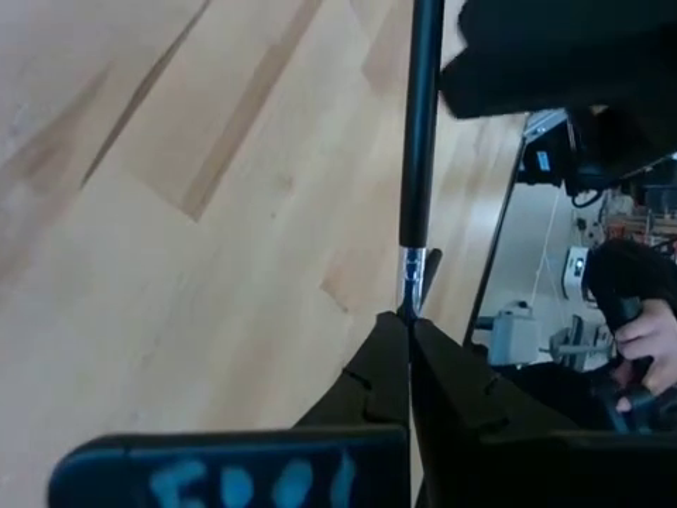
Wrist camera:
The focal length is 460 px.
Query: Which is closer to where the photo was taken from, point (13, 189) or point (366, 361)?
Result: point (366, 361)
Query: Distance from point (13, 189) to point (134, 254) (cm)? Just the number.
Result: 4.0
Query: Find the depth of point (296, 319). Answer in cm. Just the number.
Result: 23.3
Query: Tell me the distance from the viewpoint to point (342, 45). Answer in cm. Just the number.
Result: 25.0
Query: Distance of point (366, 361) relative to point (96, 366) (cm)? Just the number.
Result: 11.3
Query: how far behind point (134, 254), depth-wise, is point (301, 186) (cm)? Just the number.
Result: 6.9
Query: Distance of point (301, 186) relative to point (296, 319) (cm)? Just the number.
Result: 6.7
